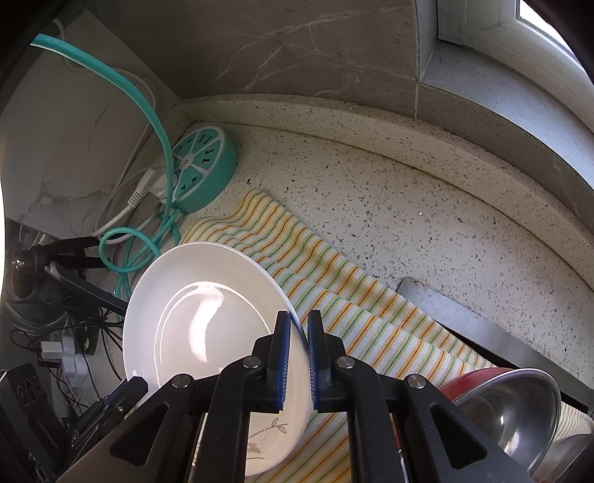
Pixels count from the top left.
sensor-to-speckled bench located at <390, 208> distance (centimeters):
17.7
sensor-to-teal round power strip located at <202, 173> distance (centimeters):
21.8
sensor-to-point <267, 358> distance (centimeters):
8.2
